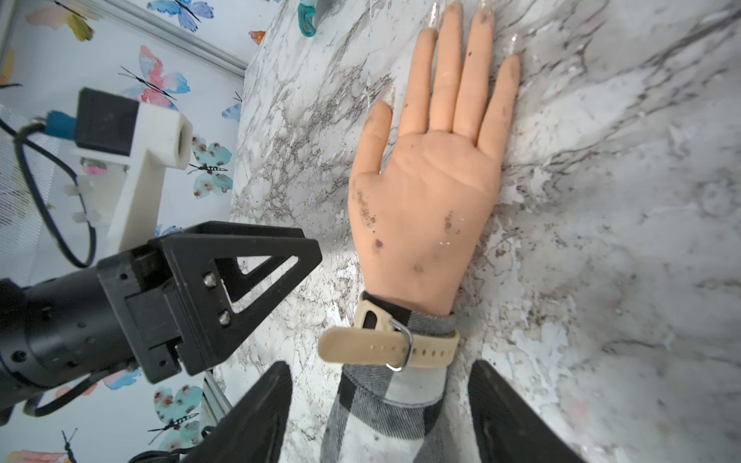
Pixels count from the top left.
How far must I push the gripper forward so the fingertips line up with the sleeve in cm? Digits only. 1.0
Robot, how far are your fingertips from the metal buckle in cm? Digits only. 3.2
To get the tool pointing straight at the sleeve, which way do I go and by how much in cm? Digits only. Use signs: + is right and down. (0.7, 4.5)
